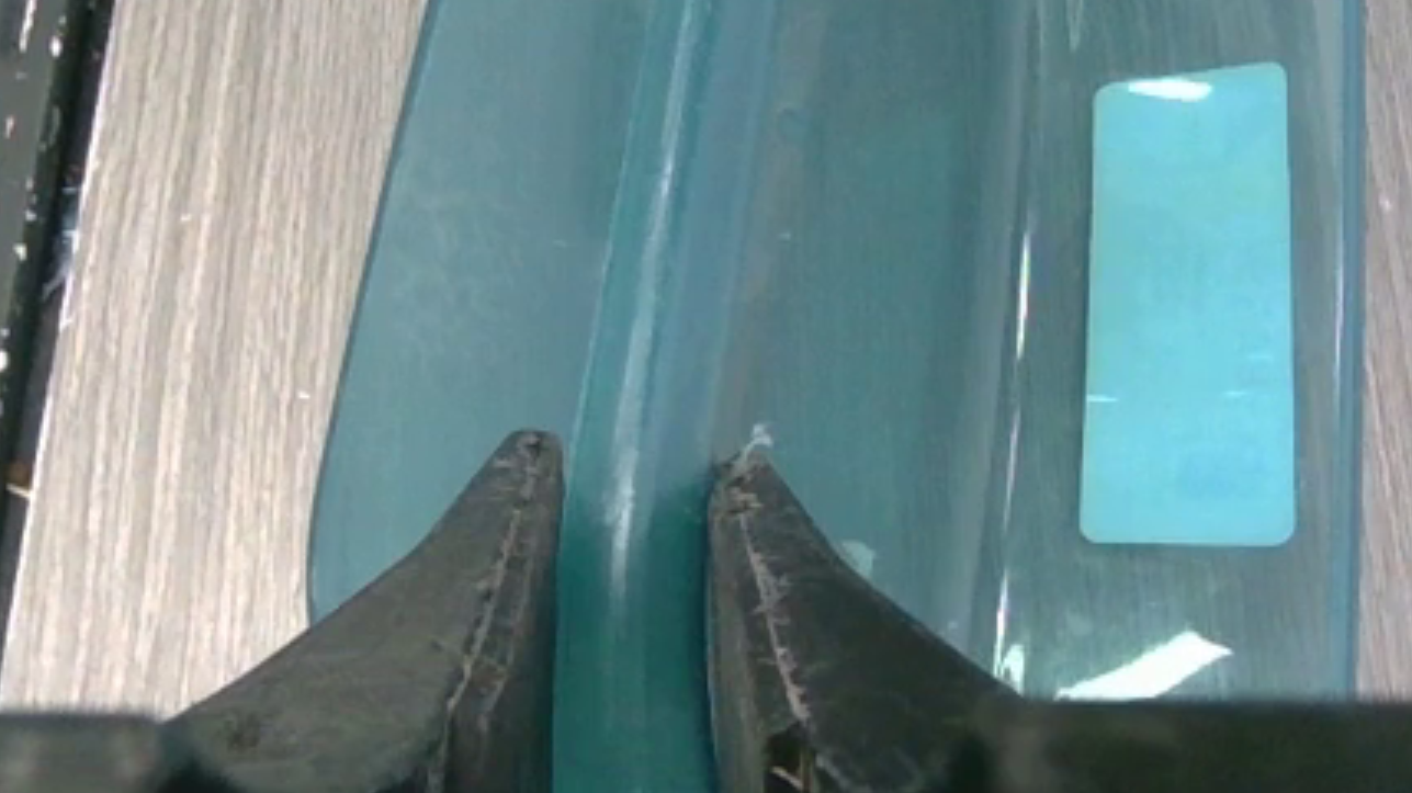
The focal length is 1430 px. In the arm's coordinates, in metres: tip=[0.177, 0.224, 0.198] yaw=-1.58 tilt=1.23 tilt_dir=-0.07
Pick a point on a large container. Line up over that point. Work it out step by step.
Large container: at (706, 228)
Where the gripper would land: (635, 482)
Offset right in the picture ~ 0.004 m
Offset up in the picture ~ 0.020 m
Picture right, in the arm's axes = (cos(yaw), sin(yaw)) = (cos(-1.58), sin(-1.58)) = (-0.009, -1.000)
Picture up, in the arm's axes = (-sin(yaw), cos(yaw)) = (1.000, -0.009)
Move = offset right * picture right + offset up * picture up = 0.004 * (-0.009, -1.000) + 0.020 * (1.000, -0.009) = (0.020, -0.004) m
Goal = tip + move = (0.177, 0.224) + (0.020, -0.004) = (0.197, 0.220) m
Distance to move = sqrt(0.020**2 + (-0.004)**2) = 0.02040 m
Lined up before moving (within 0.02 m)? 0.02040 >= 0.02, so no
